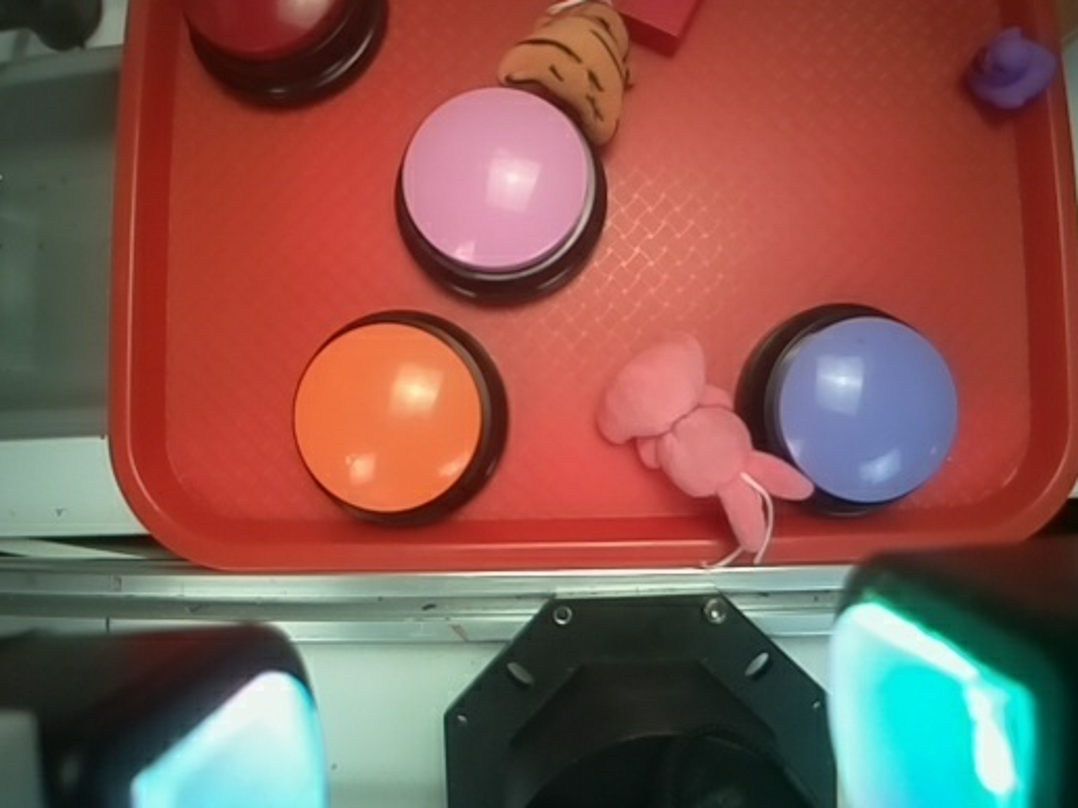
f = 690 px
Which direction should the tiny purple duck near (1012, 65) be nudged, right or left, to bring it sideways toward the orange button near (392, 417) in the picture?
left

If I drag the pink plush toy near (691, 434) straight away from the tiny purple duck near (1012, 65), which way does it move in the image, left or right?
left

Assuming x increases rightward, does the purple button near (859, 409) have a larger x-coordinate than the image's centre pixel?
yes

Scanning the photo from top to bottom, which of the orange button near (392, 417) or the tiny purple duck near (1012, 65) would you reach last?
the orange button

